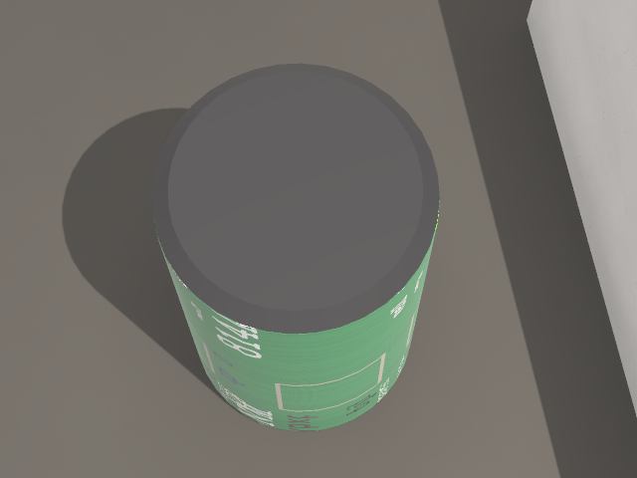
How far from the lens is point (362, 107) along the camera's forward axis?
32.6 cm

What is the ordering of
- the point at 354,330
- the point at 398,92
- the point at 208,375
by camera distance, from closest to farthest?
the point at 354,330
the point at 208,375
the point at 398,92

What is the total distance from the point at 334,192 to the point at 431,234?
0.94 inches

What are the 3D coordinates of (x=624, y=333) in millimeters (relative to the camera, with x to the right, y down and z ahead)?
(91, 28, 421)

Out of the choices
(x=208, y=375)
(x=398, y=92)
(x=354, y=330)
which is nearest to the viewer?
(x=354, y=330)

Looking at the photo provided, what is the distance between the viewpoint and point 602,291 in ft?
1.434

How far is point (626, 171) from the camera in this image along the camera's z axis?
38.7 centimetres

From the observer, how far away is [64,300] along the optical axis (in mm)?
438

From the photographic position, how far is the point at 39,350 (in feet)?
1.421

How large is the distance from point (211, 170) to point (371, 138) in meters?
0.037

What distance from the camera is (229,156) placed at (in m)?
0.322

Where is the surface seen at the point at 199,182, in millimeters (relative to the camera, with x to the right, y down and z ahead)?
(-27, -13, 320)

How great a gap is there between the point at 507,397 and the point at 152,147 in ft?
0.452

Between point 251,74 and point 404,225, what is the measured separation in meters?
0.052

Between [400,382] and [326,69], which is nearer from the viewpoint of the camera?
[326,69]

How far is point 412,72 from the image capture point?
463 mm

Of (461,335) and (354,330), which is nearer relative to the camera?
(354,330)

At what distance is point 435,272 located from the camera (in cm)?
44.0

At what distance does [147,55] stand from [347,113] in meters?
0.157

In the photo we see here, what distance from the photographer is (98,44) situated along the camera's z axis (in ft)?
1.530

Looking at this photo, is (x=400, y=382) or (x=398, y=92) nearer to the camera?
(x=400, y=382)

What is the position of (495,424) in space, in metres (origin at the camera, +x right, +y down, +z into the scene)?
(0.053, 0.056, 0.425)

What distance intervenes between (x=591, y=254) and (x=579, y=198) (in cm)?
1.8
